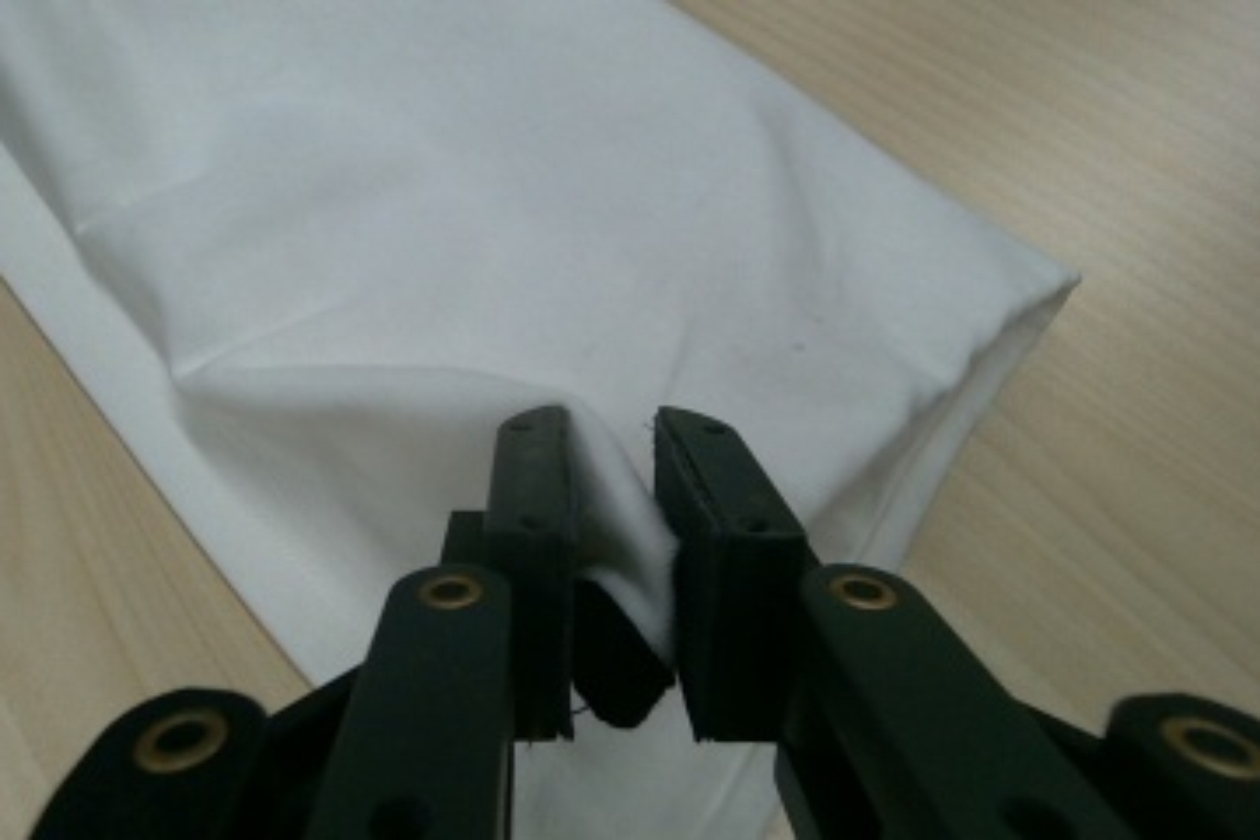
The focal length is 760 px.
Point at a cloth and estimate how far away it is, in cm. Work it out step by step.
Pixel: (498, 225)
Edge pixels: (54, 341), (1030, 341)
Size in the image = 1030 - 54 = 976 px
Real size ~ 22.8 cm
Depth = focal length * real size / size in the image = 760 * 22.8 / 976 = 17.8 cm
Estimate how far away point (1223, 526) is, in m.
0.155
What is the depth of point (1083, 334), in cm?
18.0
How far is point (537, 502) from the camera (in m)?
0.081
